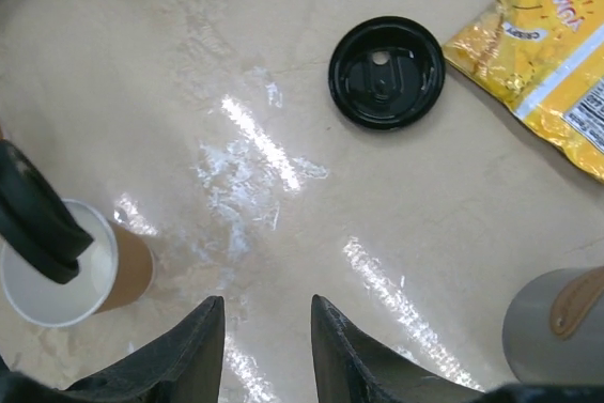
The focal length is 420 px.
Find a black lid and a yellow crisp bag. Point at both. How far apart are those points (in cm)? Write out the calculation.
Black lid: at (386, 71), depth ≈ 34.3 cm
Yellow crisp bag: at (533, 49), depth ≈ 31.0 cm
Gap in the image plane ≈ 10.1 cm
Depth gap = 34.3 − 31.0 = 3.3 cm
Straight-line distance = √(gap in the image plane² + depth gap²) = √(10.1² + 3.3²) = 10.6 cm
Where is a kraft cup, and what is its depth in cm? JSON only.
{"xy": [118, 264], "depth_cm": 28.8}
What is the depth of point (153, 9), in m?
0.394
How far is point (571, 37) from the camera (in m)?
0.304
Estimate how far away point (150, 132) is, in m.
0.383
